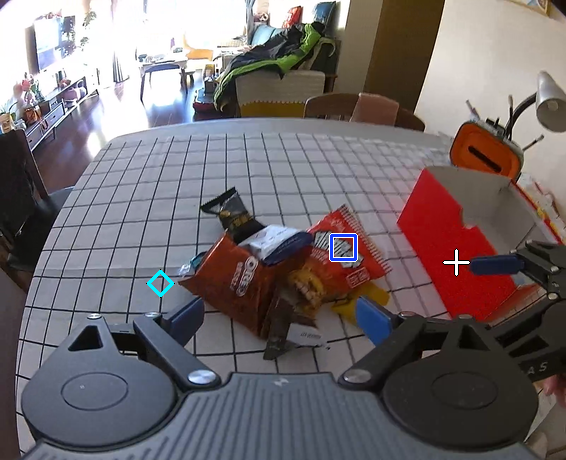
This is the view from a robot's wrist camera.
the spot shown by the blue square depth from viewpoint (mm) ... 280
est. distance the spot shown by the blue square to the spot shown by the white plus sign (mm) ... 151
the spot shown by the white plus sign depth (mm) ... 273
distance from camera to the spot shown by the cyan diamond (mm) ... 280
